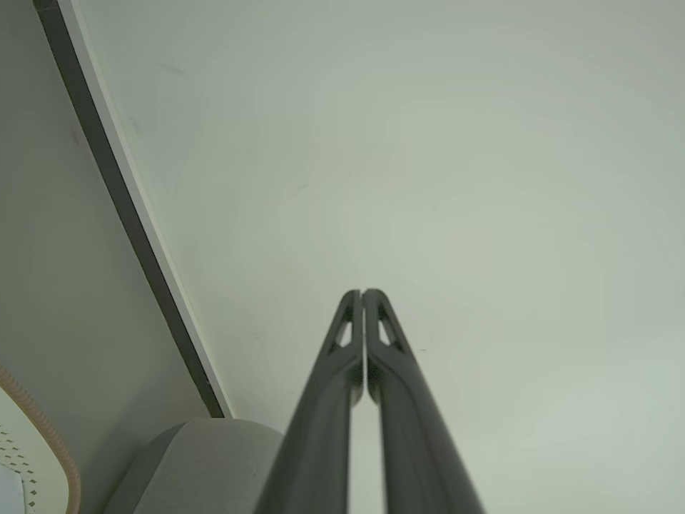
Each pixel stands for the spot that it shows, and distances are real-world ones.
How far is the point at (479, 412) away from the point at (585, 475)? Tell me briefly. Roughly 46.6 centimeters.
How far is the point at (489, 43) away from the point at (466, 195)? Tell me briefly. Roughly 23.3 centimeters.
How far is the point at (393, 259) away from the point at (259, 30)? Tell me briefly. Roughly 44.0 centimeters.
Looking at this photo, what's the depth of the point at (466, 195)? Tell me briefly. 61.6 centimeters, roughly.
